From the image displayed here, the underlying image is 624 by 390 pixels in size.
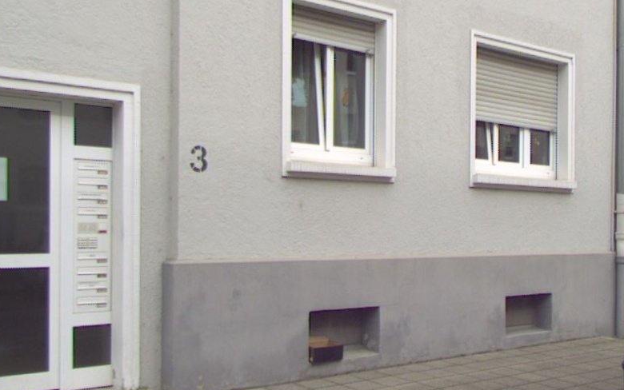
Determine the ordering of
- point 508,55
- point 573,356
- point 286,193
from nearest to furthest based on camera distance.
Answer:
point 286,193
point 573,356
point 508,55

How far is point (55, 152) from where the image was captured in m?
6.09

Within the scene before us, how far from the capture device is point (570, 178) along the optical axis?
920cm

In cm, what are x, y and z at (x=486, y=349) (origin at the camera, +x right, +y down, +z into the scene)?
(185, 157, 820)

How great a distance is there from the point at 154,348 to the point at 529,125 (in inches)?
203

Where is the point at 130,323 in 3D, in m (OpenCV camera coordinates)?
(-1.38, 0.95, 6.19)

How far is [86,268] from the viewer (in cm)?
621

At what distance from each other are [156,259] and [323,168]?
1.67 metres

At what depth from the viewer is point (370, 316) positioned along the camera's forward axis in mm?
7548

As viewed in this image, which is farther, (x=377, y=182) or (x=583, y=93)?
(x=583, y=93)

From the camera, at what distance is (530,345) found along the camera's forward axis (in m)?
8.60

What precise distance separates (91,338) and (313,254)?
1.98 meters

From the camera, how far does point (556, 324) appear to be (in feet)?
29.4

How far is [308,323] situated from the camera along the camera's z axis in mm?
6898

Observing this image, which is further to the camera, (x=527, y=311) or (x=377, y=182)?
(x=527, y=311)

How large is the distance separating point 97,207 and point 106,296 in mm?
670

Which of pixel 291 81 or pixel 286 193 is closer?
pixel 286 193

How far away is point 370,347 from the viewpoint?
7.51 metres

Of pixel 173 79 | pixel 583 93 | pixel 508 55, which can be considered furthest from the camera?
pixel 583 93

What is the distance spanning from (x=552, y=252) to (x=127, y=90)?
518 centimetres

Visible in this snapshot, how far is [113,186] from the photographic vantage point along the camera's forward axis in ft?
20.8

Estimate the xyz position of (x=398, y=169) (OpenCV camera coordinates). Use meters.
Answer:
(0.85, -0.23, 7.69)

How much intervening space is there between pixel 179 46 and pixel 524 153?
4538mm
